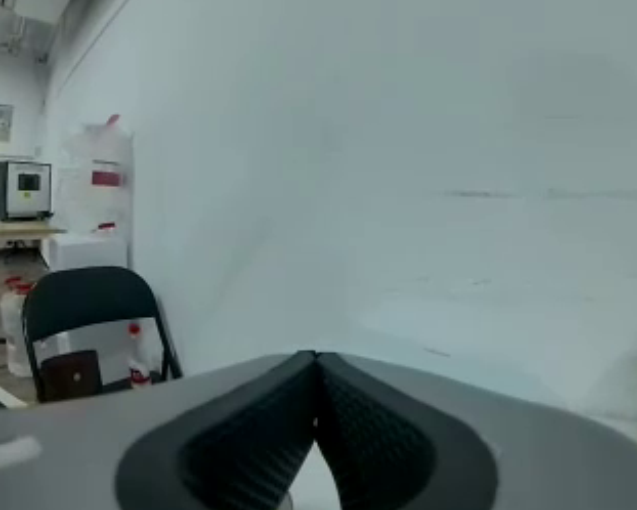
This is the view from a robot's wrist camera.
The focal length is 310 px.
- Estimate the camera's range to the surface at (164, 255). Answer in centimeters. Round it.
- 97 centimeters or so.
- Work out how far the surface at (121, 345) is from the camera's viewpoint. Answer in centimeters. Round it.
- Somewhere near 94 centimeters.
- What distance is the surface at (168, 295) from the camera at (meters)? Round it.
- Depth: 0.98 meters.
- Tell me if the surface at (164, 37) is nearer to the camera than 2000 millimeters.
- Yes.
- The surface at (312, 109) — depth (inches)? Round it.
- Close to 22 inches.
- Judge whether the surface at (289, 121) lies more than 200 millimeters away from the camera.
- Yes.
